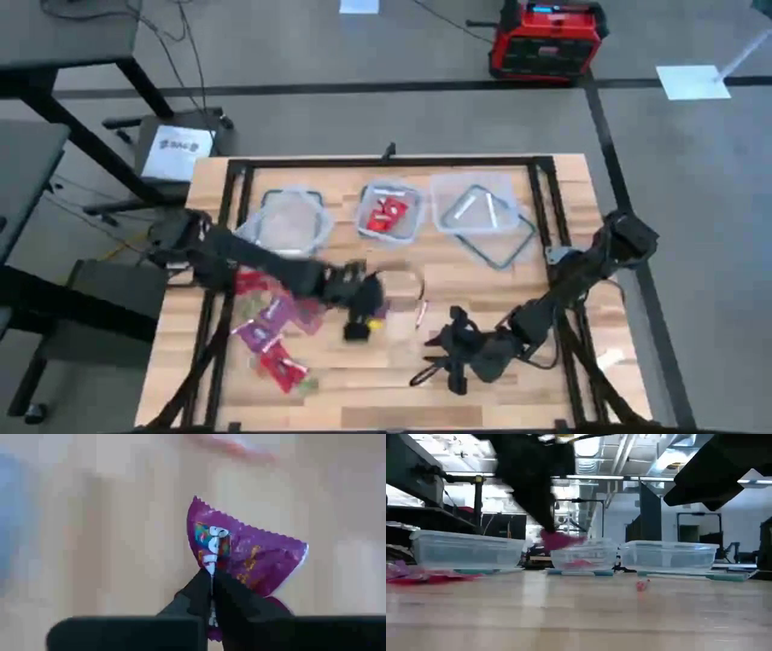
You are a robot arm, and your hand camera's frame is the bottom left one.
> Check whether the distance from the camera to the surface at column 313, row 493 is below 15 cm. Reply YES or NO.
NO
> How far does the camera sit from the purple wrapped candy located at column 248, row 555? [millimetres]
107 mm
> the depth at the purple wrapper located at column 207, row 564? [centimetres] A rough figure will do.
10 cm
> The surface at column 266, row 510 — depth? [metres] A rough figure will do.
0.22 m
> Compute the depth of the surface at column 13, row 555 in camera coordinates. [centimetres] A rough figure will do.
25 cm
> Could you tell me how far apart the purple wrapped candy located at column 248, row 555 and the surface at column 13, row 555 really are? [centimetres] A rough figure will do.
30 cm
